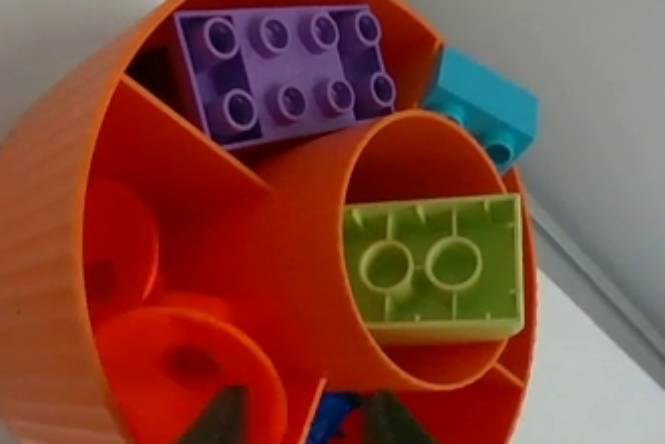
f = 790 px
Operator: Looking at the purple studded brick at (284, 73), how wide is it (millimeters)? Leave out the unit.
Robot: 31
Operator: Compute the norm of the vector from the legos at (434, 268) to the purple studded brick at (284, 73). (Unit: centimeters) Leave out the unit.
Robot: 5.9
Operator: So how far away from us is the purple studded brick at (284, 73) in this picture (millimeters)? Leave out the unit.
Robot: 188
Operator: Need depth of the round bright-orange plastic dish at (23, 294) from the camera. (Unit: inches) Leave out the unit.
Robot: 6.5
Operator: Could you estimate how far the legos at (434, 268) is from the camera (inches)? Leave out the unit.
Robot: 7.4
